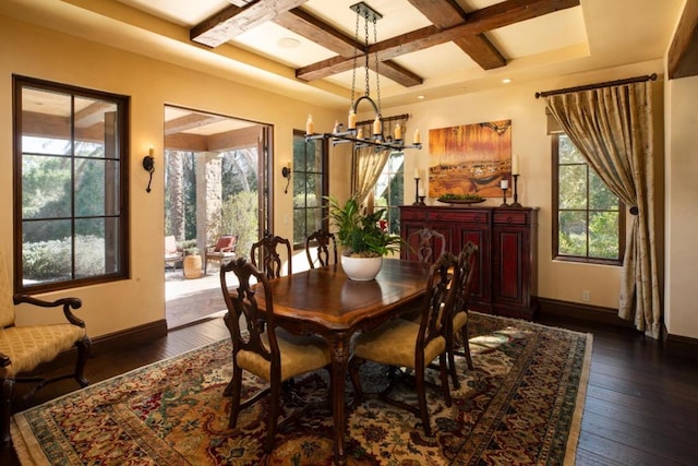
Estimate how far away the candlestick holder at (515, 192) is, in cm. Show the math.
Endpoints: (513, 174), (516, 207)
Actual span ≈ 39.4 cm
Span in the image = √((516 - 513)² + (207 - 174)²) = 33 px
Focal length ≈ 380 px
Depth = focal length · actual span / span in the image = 380 · 39.4 / 33 = 453.7 cm
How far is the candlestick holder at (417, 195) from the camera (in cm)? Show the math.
Endpoints: (418, 177), (417, 205)
Actual span ≈ 39.1 cm
Span in the image = √((418 - 417)² + (205 - 177)²) = 28 px
Depth = focal length · actual span / span in the image = 380 · 39.1 / 28 = 530.6 cm
